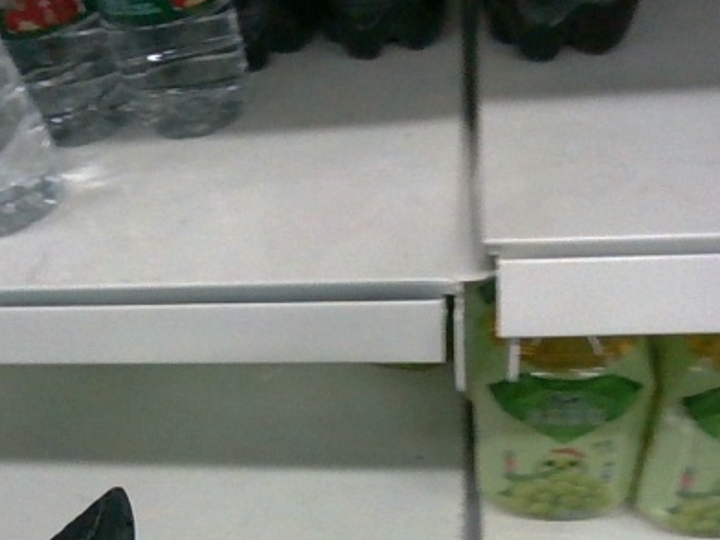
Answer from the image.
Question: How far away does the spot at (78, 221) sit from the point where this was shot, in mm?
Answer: 348

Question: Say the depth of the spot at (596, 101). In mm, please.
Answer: 351

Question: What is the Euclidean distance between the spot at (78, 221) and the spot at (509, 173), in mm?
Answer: 198

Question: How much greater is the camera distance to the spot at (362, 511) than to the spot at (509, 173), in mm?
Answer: 180

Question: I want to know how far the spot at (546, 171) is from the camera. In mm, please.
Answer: 311

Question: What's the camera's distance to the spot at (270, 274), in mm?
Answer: 303

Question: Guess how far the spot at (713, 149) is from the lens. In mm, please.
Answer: 310

